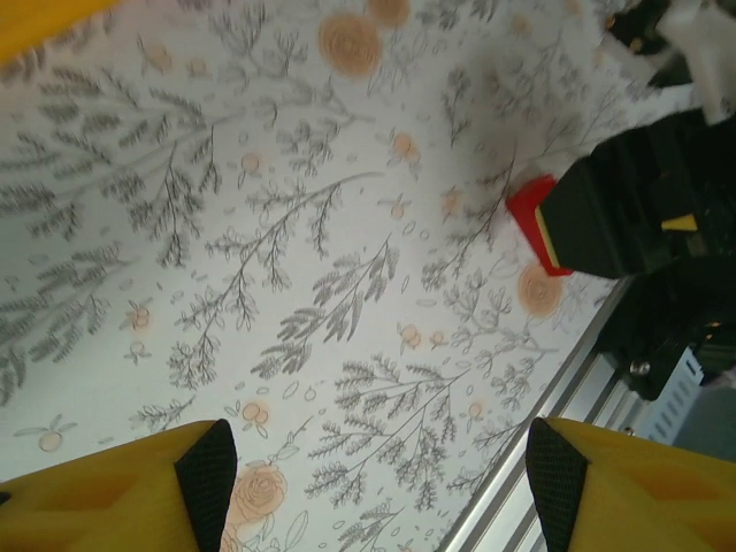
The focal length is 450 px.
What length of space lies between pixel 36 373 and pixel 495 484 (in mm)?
265

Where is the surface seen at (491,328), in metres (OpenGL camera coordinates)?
(0.079, -0.034, -0.296)

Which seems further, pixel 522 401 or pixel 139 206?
pixel 522 401

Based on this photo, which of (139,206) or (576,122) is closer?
(139,206)

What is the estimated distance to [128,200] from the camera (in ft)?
0.70

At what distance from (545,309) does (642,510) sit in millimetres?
272

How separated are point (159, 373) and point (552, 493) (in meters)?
0.19

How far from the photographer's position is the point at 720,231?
7.02 inches

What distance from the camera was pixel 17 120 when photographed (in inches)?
7.82

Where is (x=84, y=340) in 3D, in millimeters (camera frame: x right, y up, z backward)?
(-133, -30, -205)

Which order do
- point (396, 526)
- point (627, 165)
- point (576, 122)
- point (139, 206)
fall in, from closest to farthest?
point (627, 165)
point (139, 206)
point (396, 526)
point (576, 122)

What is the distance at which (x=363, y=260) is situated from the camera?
0.26m

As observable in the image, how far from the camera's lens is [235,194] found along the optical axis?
9.24 inches

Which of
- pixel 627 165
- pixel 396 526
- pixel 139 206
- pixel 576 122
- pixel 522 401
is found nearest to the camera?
pixel 627 165

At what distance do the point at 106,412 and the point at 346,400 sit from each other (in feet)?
0.39

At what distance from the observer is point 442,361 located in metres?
0.28

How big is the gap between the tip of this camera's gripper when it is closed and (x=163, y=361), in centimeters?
16.1

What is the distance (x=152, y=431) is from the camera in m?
0.21

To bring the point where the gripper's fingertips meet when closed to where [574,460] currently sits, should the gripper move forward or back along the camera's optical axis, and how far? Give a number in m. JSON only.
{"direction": "back", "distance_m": 0.021}

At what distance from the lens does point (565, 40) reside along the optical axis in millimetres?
336

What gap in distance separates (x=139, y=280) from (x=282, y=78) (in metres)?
0.13

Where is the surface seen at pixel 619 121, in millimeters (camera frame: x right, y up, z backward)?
(198, 124, -355)

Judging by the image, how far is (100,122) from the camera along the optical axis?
211 mm

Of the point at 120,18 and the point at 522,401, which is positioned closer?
the point at 120,18

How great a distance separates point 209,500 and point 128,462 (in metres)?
0.02

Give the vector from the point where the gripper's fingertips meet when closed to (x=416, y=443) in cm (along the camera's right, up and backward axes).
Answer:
(2.5, -6.6, -17.6)

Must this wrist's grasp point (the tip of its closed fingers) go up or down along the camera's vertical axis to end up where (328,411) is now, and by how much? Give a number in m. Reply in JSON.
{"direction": "down", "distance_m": 0.040}
